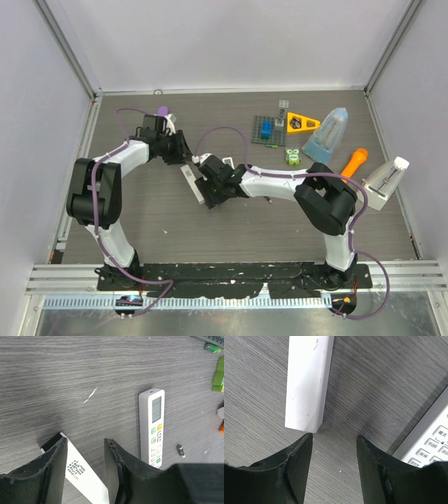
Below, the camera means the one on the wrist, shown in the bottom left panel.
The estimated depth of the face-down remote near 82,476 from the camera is 19 cm.
